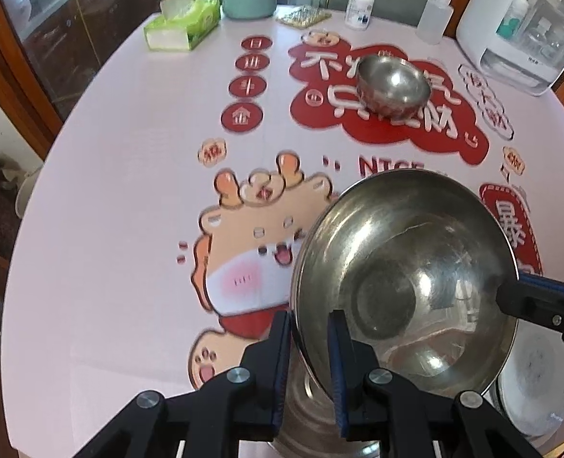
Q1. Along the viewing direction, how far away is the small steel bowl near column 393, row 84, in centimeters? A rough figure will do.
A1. 37cm

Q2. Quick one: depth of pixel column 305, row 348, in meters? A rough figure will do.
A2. 0.11m

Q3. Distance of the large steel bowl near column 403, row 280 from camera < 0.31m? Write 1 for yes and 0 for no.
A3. 1

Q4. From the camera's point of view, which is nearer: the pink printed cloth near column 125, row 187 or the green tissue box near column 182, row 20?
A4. The pink printed cloth

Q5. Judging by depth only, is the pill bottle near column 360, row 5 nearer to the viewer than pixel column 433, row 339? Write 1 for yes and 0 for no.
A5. 0

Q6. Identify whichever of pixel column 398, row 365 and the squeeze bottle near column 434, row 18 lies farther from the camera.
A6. The squeeze bottle near column 434, row 18

